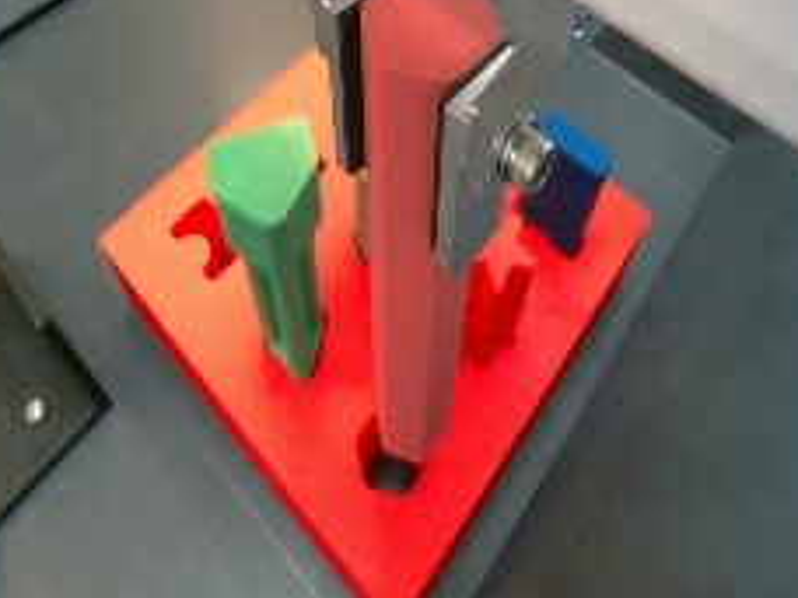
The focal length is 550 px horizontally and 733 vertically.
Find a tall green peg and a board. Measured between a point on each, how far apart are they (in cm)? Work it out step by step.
Tall green peg: pixel (278, 246), depth ≈ 19.7 cm
Board: pixel (530, 396), depth ≈ 27.3 cm
Difference in the image plane ≈ 12.2 cm
Depth difference = 27.3 - 19.7 = 7.6 cm
Distance = sqrt(difference in the image plane^2 + depth difference^2) = sqrt(12.2^2 + 7.6^2) = 14.4 cm
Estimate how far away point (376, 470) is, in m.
0.29
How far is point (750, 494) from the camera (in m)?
0.22
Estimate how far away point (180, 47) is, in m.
0.46
